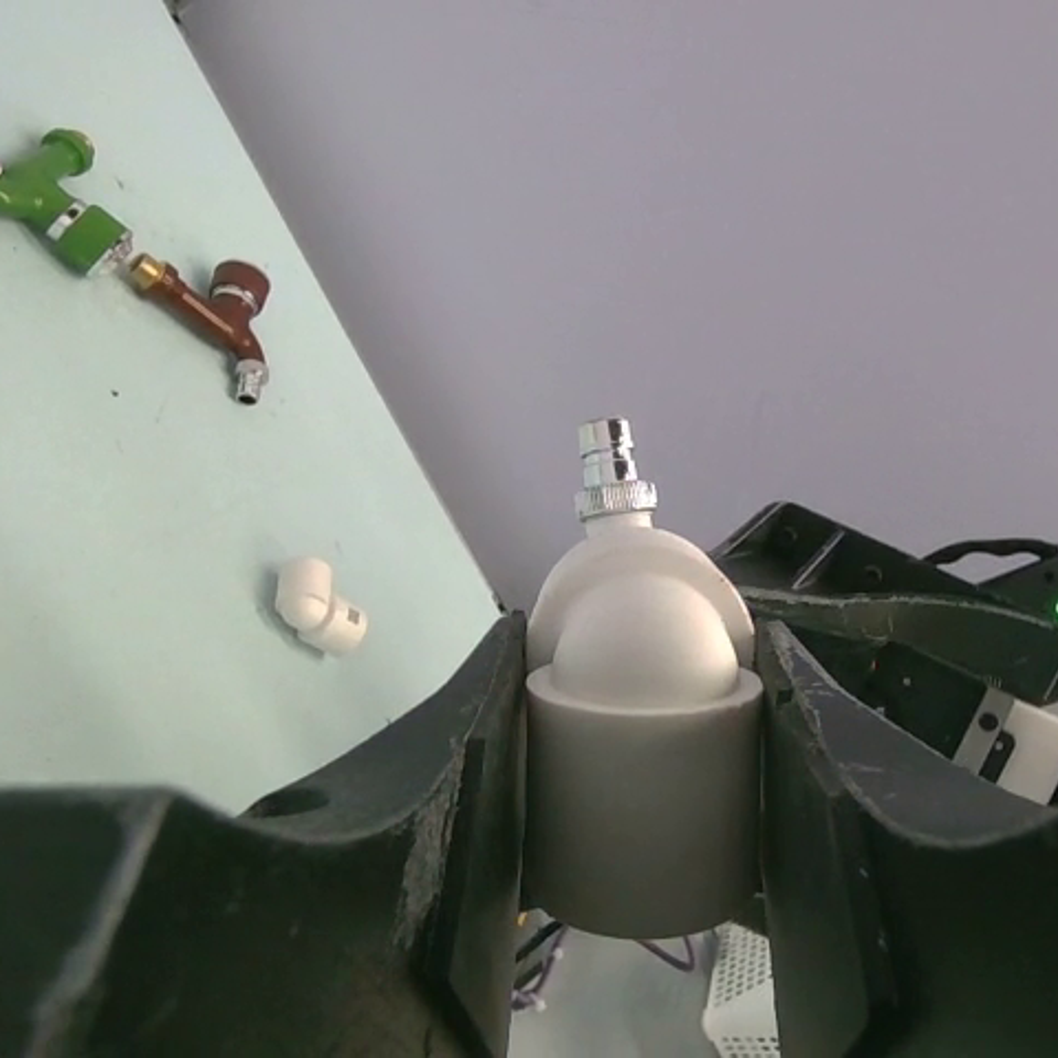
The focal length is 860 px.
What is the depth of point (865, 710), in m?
0.10
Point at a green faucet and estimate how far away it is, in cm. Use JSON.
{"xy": [84, 236], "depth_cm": 50.6}
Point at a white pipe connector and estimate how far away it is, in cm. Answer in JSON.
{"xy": [642, 688], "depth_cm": 11.9}
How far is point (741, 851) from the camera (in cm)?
12.0
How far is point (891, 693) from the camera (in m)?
0.29
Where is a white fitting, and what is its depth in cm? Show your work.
Position in the image: (309, 607)
Edge pixels: (284, 565), (350, 651)
Span in pixels = sqrt((350 - 284)**2 + (651 - 565)**2) = 108 px
True span ~ 7.1 cm
Distance = focal length * true span / span in pixels = 860 * 7.1 / 108 = 56.5 cm
